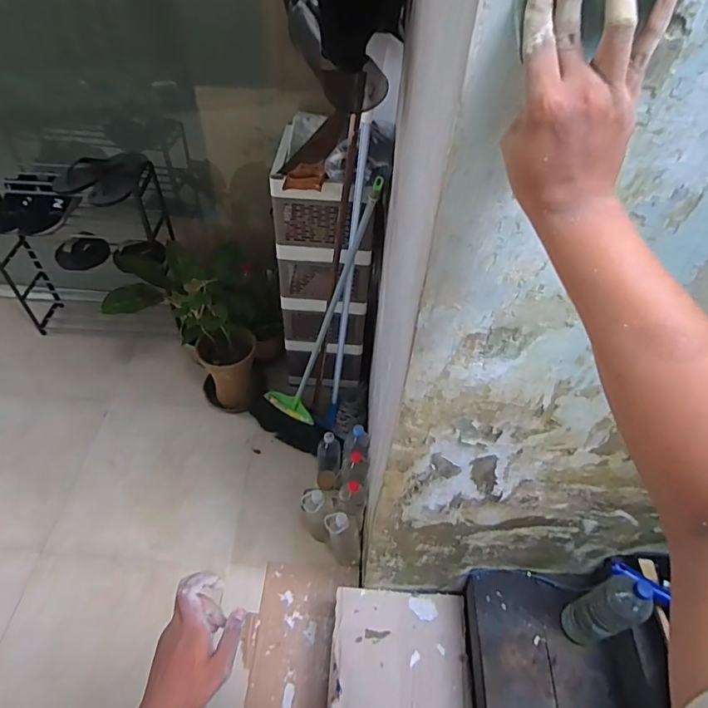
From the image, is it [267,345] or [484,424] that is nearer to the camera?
[484,424]

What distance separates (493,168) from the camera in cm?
43.0

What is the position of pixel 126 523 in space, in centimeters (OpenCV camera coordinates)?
(-73.4, 54.6, 154.7)

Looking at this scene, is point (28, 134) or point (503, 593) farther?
point (28, 134)

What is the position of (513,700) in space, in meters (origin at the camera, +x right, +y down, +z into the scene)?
(0.343, 0.747, 1.032)

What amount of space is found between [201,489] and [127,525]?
24.7 centimetres

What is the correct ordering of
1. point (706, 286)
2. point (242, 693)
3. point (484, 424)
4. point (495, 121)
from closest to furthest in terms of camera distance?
point (495, 121)
point (706, 286)
point (484, 424)
point (242, 693)

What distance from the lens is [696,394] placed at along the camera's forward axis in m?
0.302

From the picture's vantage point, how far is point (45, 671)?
1.298 metres

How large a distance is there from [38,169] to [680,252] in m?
2.076

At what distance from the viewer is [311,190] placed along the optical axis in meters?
1.307

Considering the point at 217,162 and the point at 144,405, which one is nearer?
the point at 144,405

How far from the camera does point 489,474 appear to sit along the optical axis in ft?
2.798

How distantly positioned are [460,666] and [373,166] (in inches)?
50.64

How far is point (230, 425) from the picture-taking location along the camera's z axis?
1832mm

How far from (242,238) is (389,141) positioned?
1.181 meters

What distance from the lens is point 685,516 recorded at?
30.9cm

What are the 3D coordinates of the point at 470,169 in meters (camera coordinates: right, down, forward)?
(0.105, -0.167, 0.432)

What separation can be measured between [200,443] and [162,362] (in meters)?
0.437

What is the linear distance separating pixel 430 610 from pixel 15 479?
1.427 m

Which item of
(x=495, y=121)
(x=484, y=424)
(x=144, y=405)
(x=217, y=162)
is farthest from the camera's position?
(x=217, y=162)

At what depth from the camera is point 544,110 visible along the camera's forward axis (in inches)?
12.59

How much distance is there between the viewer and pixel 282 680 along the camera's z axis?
1308 mm
